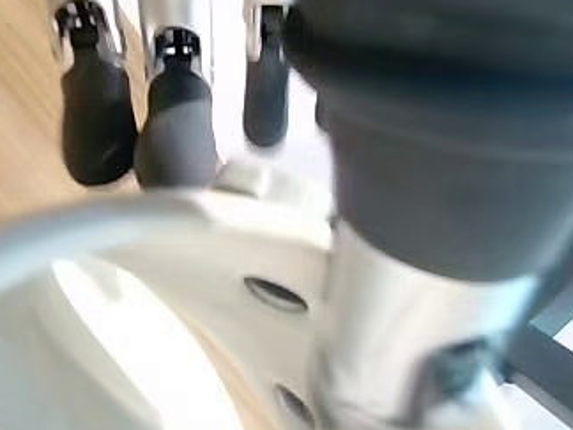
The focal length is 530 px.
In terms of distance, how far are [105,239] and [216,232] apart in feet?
0.059

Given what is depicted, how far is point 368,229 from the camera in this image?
0.071 metres

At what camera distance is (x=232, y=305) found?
0.095m

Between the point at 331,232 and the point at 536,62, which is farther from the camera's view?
the point at 331,232

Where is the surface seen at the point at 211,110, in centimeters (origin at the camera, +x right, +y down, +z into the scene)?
(-1.8, -2.6, 12.7)

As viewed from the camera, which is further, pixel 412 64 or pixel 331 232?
pixel 331 232

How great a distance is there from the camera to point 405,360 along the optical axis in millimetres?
81

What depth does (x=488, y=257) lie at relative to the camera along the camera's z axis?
0.070 m

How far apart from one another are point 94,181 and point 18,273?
0.91 inches

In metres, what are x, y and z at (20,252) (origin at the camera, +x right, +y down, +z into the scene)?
(-0.040, 0.006, 0.078)

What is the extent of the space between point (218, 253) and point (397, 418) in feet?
0.117

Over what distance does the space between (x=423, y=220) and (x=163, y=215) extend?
42 mm

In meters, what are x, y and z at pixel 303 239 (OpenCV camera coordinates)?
(0.002, 0.003, 0.083)

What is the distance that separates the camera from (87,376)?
0.118 meters

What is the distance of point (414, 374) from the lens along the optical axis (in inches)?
3.21

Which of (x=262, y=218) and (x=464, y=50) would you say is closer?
(x=464, y=50)

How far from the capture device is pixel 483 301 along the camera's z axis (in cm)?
7.6

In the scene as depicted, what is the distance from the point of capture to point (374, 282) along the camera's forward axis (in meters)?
0.076

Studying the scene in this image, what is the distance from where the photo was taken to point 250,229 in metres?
0.085
